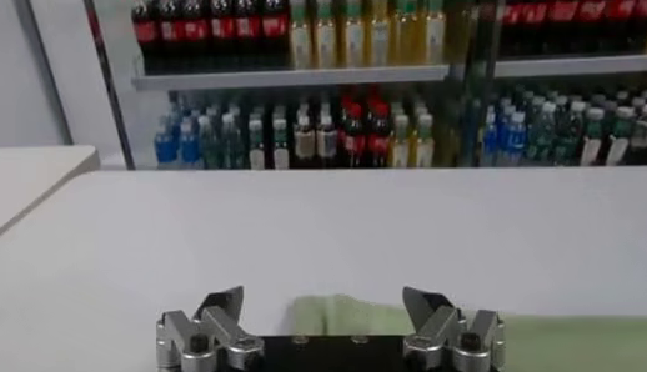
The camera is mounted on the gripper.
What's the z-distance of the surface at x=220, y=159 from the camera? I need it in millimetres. Around 1219 millimeters
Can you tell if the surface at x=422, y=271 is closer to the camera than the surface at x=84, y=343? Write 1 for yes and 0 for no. 0
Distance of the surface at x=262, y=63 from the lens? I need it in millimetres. Around 1094 millimeters
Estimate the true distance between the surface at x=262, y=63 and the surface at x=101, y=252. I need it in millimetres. Around 878 millimeters
